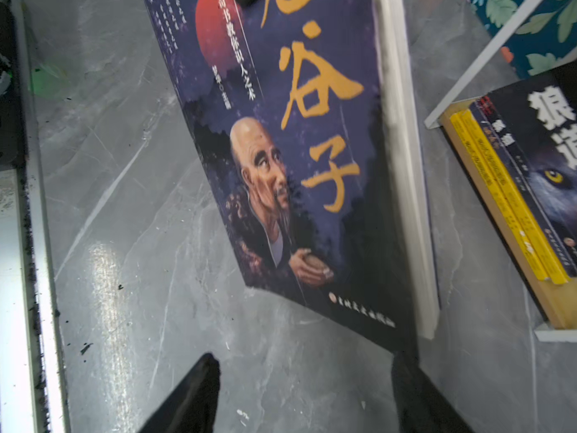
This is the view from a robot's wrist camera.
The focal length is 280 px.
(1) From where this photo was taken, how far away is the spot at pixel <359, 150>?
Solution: The spot at pixel <359, 150> sits about 11.6 centimetres away.
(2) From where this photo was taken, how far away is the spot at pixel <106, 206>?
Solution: The spot at pixel <106, 206> sits about 29.3 centimetres away.
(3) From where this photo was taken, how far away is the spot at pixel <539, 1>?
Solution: The spot at pixel <539, 1> sits about 23.8 centimetres away.
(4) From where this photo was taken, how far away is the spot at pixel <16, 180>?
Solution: The spot at pixel <16, 180> sits about 28.7 centimetres away.
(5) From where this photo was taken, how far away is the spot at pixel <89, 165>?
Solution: The spot at pixel <89, 165> sits about 30.3 centimetres away.
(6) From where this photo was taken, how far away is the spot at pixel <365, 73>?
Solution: The spot at pixel <365, 73> sits about 10.2 centimetres away.
